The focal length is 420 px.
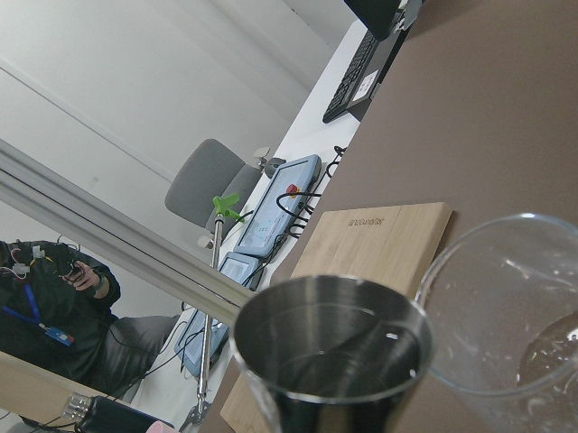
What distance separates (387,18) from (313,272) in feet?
1.98

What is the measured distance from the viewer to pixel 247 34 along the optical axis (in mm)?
2417

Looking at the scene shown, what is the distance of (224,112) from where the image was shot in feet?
8.67

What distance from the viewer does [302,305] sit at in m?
0.26

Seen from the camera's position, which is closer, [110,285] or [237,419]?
[237,419]

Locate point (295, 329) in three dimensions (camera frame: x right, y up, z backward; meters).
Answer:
(0.004, -0.068, -0.257)

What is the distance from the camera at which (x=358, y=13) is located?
2.725ft

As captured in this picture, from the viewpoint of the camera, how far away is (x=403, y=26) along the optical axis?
1.01 m

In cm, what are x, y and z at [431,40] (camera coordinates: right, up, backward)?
(25.1, 31.7, -74.2)

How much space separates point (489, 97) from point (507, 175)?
14.4cm

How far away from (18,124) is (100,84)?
46.6cm

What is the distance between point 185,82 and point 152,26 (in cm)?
36.0

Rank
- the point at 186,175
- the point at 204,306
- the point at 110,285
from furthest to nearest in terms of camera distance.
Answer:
1. the point at 186,175
2. the point at 110,285
3. the point at 204,306

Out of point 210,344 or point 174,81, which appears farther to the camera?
point 174,81

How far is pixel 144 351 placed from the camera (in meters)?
1.32

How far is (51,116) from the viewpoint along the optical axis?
7.248 feet

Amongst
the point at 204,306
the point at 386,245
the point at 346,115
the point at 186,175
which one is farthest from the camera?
the point at 186,175

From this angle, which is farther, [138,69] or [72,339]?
[138,69]

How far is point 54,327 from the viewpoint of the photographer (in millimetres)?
1418

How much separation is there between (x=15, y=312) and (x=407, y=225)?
1.41m

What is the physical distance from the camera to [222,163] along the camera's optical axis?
7.099ft

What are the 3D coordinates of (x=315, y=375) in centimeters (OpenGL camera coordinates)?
(1.6, -9.4, -25.0)

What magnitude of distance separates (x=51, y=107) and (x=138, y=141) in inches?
18.20
